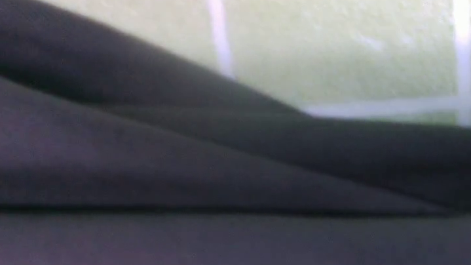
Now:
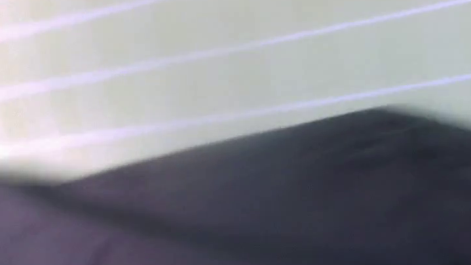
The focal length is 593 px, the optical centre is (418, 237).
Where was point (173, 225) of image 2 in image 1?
out of view
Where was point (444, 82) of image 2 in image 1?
out of view
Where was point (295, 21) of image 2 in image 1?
out of view
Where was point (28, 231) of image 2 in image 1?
out of view
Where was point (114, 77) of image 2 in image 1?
out of view
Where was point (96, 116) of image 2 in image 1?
out of view
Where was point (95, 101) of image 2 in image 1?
out of view
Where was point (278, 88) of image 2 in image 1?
out of view
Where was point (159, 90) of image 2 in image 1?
out of view
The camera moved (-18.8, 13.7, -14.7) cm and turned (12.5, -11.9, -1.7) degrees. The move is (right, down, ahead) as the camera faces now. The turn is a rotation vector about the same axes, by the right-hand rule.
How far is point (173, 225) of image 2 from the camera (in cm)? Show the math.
Same point in image 1: out of view, so can't triangulate
Estimated depth ≈ 39.6 cm
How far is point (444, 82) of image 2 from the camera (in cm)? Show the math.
Same point in image 1: out of view, so can't triangulate
Estimated depth ≈ 32.5 cm
